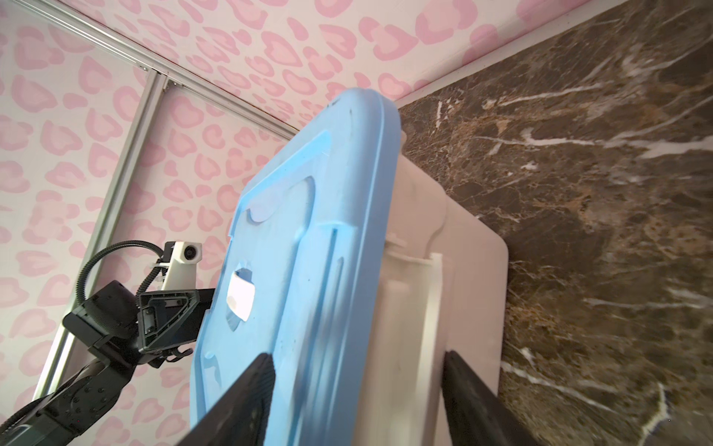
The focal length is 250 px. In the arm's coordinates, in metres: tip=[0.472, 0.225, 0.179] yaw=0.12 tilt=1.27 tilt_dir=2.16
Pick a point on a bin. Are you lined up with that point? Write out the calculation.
Bin: pixel (365, 273)
Where the gripper would land if lowered vertically: (351, 366)
Offset right in the image ≈ 0.022 m
Offset up in the image ≈ 0.026 m
Image right, in the arm's axes = (cos(yaw), sin(yaw)) = (cos(0.12), sin(0.12)) = (0.993, 0.120)
Image up, in the arm's axes = (-sin(yaw), cos(yaw)) = (-0.120, 0.993)
Move = offset right × image right + offset up × image up = 0.022 × (0.993, 0.120) + 0.026 × (-0.120, 0.993) = (0.019, 0.028) m
Goal = tip + move = (0.472, 0.225) + (0.019, 0.028) = (0.491, 0.253) m
Distance to move = √(0.019² + 0.028²) = 0.034 m
Lined up (within 0.02 m)? 0.034 ≥ 0.02, so no
